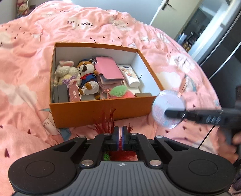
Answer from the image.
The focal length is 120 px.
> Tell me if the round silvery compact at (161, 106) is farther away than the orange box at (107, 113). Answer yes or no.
no
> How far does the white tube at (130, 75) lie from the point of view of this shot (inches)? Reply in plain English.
The camera sees the white tube at (130, 75) at a depth of 15.6 inches.
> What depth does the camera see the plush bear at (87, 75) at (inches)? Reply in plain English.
The plush bear at (87, 75) has a depth from the camera of 13.3 inches.
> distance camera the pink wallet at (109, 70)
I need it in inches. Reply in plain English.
The distance from the camera to the pink wallet at (109, 70) is 14.1 inches.
